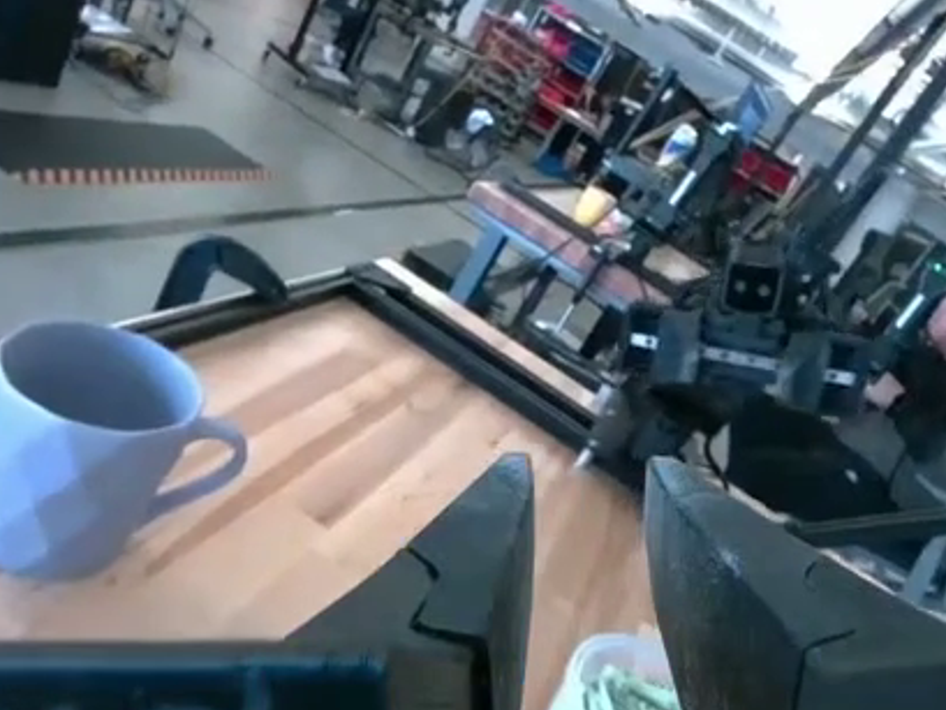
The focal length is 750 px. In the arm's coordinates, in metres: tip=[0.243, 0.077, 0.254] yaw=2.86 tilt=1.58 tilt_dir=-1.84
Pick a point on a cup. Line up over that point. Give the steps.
Cup: pixel (58, 486)
Going straight down, the gripper lands: below the picture
Error right in the picture ≈ -0.141 m
Error up in the picture ≈ 0.190 m
Picture right, in the arm's axes = (cos(yaw), sin(yaw)) = (cos(2.86), sin(2.86)) = (-0.961, 0.278)
Picture up, in the arm's axes = (-sin(yaw), cos(yaw)) = (-0.278, -0.961)
Move = error right × picture right + error up × picture up = -0.141 × (-0.961, 0.278) + 0.190 × (-0.278, -0.961) = (0.083, -0.222) m
New position = tip + move = (0.243, 0.077) + (0.083, -0.222) = (0.326, -0.145) m
Distance to move = √(0.083² + (-0.222)²) = 0.237 m
Already lined up (within 0.02 m)? 0.237 ≥ 0.02, so no
